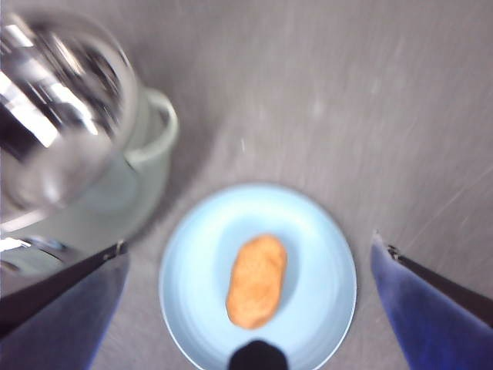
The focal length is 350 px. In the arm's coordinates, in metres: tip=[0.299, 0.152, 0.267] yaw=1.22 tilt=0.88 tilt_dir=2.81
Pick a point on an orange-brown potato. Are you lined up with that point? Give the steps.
Orange-brown potato: at (257, 274)
Going straight down, the gripper lands at: (253, 325)
Error right in the picture ≈ 0.003 m
Error up in the picture ≈ 0.042 m
Picture right, in the arm's axes = (cos(yaw), sin(yaw)) = (cos(1.22), sin(1.22)) = (0.344, 0.939)
Picture up, in the arm's axes = (-sin(yaw), cos(yaw)) = (-0.939, 0.344)
Move = error right × picture right + error up × picture up = 0.003 × (0.344, 0.939) + 0.042 × (-0.939, 0.344) = (-0.038, 0.017) m
Target = tip + move = (0.299, 0.152) + (-0.038, 0.017) = (0.261, 0.169) m
Distance to move = √((-0.038)² + 0.017²) = 0.042 m
Lined up (within 0.02 m)? 0.042 ≥ 0.02, so no
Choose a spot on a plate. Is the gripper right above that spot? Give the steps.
Plate: at (309, 327)
Going straight down, the gripper lands at: (253, 325)
Error right in the picture ≈ 0.057 m
Error up in the picture ≈ 0.003 m
Picture right, in the arm's axes = (cos(yaw), sin(yaw)) = (cos(1.22), sin(1.22)) = (0.344, 0.939)
Picture up, in the arm's axes = (-sin(yaw), cos(yaw)) = (-0.939, 0.344)
Move = error right × picture right + error up × picture up = 0.057 × (0.344, 0.939) + 0.003 × (-0.939, 0.344) = (0.017, 0.055) m
Target = tip + move = (0.299, 0.152) + (0.017, 0.055) = (0.316, 0.207) m
Distance to move = √(0.017² + 0.055²) = 0.058 m
Lined up (within 0.02 m)? 0.058 ≥ 0.02, so no
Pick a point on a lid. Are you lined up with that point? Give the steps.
Lid: at (69, 90)
Going straight down, the gripper lands at: (253, 325)
Error right in the picture ≈ -0.215 m
Error up in the picture ≈ 0.248 m
Picture right, in the arm's axes = (cos(yaw), sin(yaw)) = (cos(1.22), sin(1.22)) = (0.344, 0.939)
Picture up, in the arm's axes = (-sin(yaw), cos(yaw)) = (-0.939, 0.344)
Move = error right × picture right + error up × picture up = -0.215 × (0.344, 0.939) + 0.248 × (-0.939, 0.344) = (-0.307, -0.117) m
Target = tip + move = (0.299, 0.152) + (-0.307, -0.117) = (-0.008, 0.035) m
Distance to move = √((-0.307)² + (-0.117)²) = 0.329 m
Lined up (within 0.02 m)? 0.329 ≥ 0.02, so no
